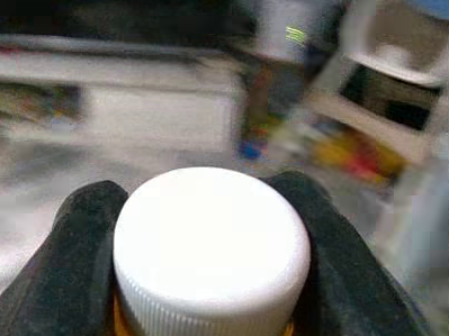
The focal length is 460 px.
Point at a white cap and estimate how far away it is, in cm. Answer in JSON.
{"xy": [213, 247], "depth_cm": 6.3}
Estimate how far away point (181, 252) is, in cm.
6.3
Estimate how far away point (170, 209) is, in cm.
6.8
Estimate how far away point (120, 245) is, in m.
0.07
